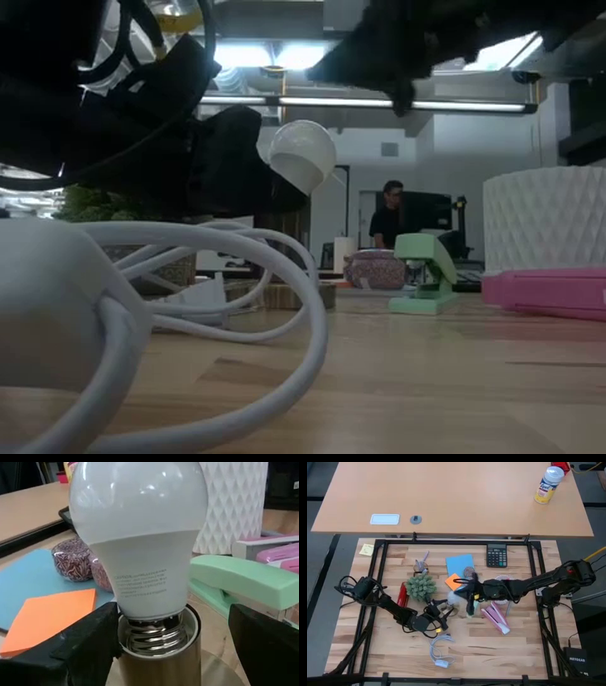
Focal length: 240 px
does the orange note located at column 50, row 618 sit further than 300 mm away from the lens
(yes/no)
no
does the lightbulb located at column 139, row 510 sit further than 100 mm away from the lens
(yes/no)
no
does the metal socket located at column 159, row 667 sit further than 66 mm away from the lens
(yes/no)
yes
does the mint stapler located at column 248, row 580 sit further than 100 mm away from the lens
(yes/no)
yes
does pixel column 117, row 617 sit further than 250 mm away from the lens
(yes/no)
no
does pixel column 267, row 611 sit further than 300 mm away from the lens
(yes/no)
no
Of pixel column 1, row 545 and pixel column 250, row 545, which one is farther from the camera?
pixel column 1, row 545
